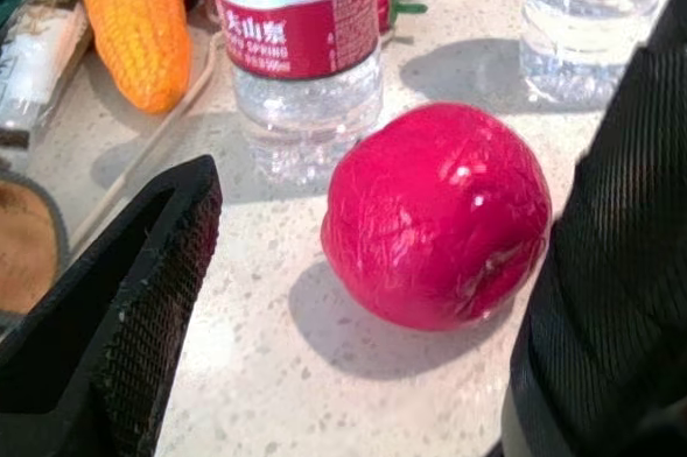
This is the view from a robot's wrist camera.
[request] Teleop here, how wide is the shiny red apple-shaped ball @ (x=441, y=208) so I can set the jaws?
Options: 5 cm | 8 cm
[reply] 8 cm
